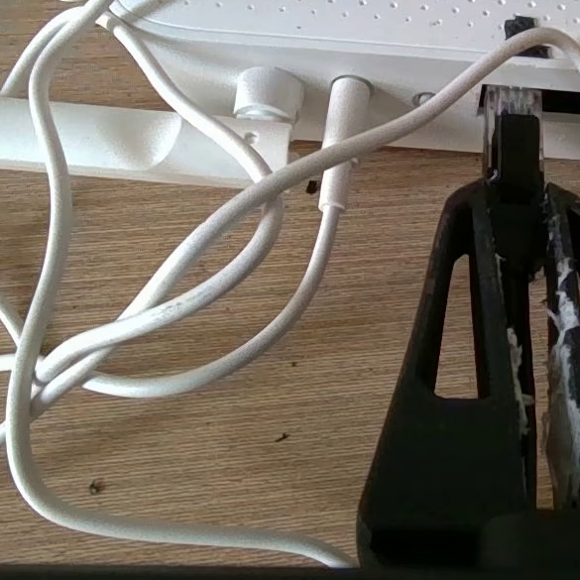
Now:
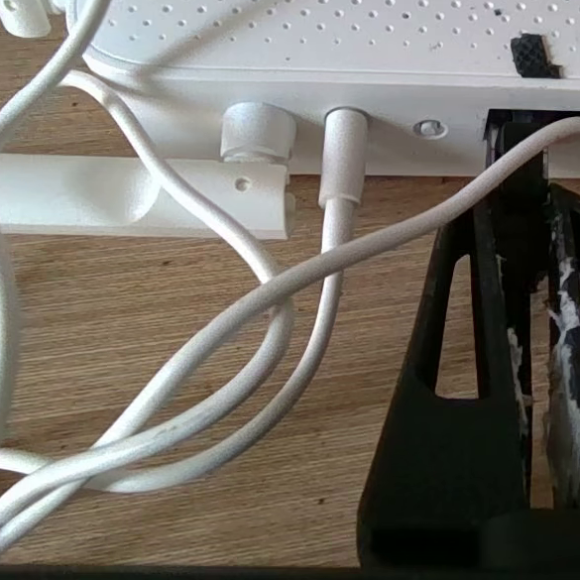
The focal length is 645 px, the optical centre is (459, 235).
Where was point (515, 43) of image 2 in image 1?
[508, 24]
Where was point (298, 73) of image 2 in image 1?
[308, 41]
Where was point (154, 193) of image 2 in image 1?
[170, 143]
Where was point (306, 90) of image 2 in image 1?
[315, 57]
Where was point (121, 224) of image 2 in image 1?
[141, 168]
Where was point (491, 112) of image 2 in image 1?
[484, 88]
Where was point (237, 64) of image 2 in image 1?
[253, 30]
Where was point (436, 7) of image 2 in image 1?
out of view
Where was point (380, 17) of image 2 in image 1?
out of view
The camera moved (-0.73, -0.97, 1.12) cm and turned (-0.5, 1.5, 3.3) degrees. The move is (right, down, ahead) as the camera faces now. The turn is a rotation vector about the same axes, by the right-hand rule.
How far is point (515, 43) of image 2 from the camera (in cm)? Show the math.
Match in image 1: (508, 24)
Lens distortion: small
Without the rotation = (508, 24) rotated by (0.5, -1.5, -3.3) degrees = (479, 16)
Disparity in x = 479 - 515 = -36 px
Pixels from centre = 479 - 459 = 20 px
Depth = (focal length * move right - pixels from centre * move ahead) / disparity = (645 * (-0.73) - 20 * 1.12) / (-36) = (-470.85 - 22.4) / (-36) = -493.25 / (-36) = 13.7 cm
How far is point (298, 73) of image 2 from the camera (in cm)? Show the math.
Match in image 1: (308, 41)
Lens distortion: small
Without the rotation = (308, 41) rotated by (0.5, -1.5, -3.3) degrees = (278, 43)
Disparity in y = 43 - 73 = -30 px
Pixels from centre = 43 - 235 = -192 px
Depth = (focal length * move down - pixels from centre * move ahead) / disparity = (645 * (-0.97) - (-192) * 1.12) / (-30) = (-625.65 - (-215.04)) / (-30) = -410.61 / (-30) = 13.7 cm
